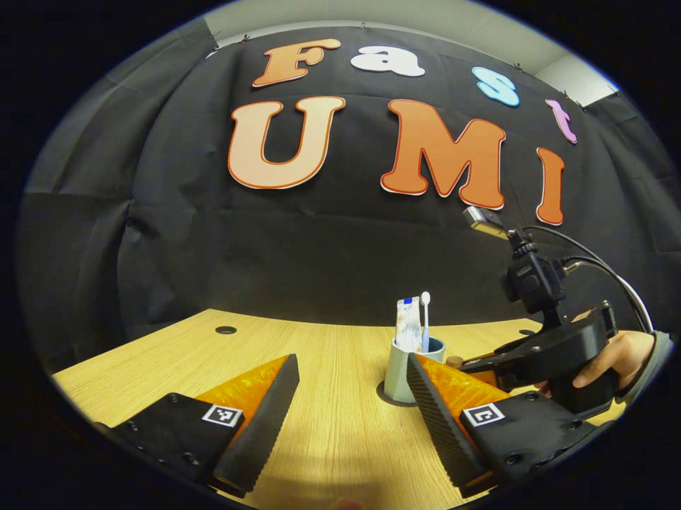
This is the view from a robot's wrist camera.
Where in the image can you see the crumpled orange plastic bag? I can't find the crumpled orange plastic bag in this picture.
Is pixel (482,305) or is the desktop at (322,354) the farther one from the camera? pixel (482,305)
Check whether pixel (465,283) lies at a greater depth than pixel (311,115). yes
